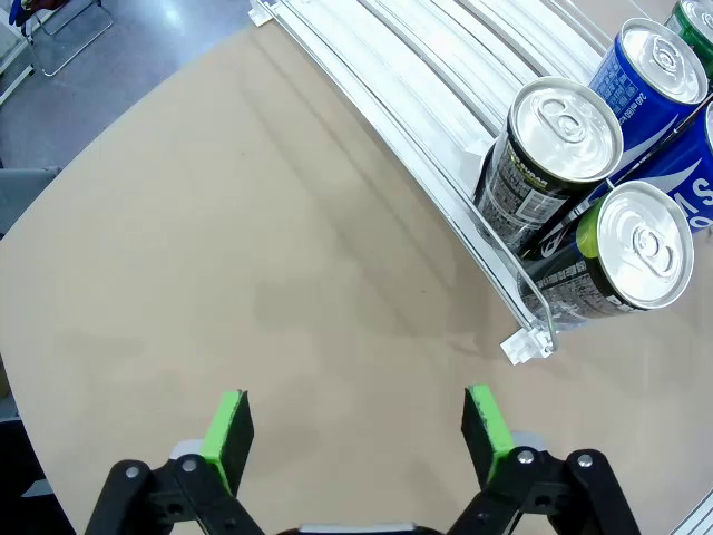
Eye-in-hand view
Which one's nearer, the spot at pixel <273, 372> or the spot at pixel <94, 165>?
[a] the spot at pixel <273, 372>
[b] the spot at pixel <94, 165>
[a] the spot at pixel <273, 372>
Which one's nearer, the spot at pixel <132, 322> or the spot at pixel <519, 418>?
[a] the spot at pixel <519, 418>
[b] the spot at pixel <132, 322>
[a] the spot at pixel <519, 418>
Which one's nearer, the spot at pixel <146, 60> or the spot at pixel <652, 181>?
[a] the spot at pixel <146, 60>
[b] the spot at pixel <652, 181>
[b] the spot at pixel <652, 181>
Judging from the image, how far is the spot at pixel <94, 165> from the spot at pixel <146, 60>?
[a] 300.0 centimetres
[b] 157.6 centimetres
[b] 157.6 centimetres
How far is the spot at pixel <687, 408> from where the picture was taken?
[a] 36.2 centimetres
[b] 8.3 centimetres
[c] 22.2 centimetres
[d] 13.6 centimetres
[c] 22.2 centimetres
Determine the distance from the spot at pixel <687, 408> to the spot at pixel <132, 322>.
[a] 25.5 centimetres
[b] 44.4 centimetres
[b] 44.4 centimetres
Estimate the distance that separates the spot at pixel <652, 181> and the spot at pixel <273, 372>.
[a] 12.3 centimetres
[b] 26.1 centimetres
[b] 26.1 centimetres
